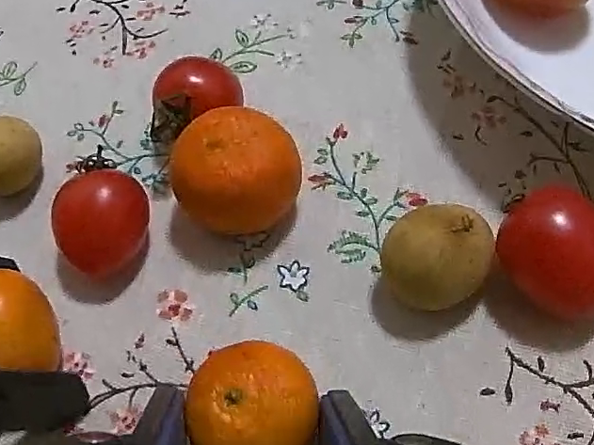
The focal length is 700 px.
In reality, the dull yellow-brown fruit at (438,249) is 1.1 inches wide.
